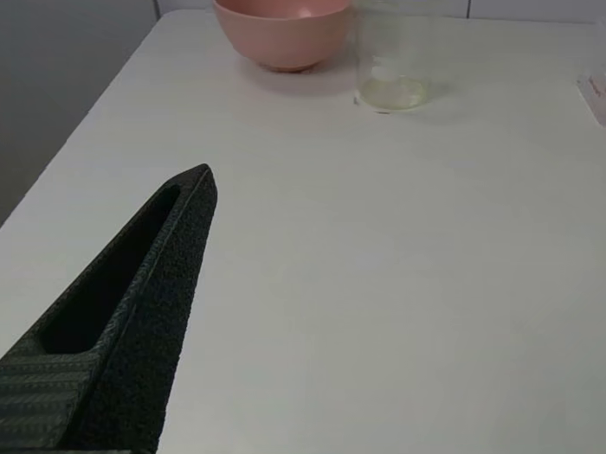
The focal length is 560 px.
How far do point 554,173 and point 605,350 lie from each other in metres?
0.177

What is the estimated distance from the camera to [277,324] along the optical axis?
0.360 meters

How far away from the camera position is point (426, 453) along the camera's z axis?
290mm

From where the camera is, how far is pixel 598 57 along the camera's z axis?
569 millimetres

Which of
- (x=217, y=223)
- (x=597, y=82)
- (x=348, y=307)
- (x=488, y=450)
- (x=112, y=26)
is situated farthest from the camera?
(x=112, y=26)

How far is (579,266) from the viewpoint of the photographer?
0.370m

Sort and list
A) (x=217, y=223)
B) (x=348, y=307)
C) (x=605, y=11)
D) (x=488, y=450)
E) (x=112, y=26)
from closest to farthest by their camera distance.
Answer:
(x=488, y=450) < (x=348, y=307) < (x=217, y=223) < (x=605, y=11) < (x=112, y=26)

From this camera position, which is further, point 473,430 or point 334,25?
point 334,25

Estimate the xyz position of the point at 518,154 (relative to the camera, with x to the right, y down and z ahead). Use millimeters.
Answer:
(190, -64, 467)

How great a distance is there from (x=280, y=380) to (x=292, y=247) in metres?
0.105

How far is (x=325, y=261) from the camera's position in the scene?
1.295ft

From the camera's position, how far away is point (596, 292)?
35.2 centimetres

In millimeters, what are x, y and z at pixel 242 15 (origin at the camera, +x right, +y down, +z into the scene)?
(-55, -200, 533)

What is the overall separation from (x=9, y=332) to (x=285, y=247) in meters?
0.175

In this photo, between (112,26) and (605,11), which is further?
(112,26)

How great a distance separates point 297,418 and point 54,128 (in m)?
0.763

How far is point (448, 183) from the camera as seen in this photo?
1.464 feet

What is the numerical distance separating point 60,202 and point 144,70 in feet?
0.694

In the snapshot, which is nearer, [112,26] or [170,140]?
[170,140]

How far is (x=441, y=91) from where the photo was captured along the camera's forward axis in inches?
21.72

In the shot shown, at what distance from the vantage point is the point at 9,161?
3.242ft

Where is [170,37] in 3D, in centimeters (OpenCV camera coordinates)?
(-15.1, -22.2, 67.3)

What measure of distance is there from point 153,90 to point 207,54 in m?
0.087
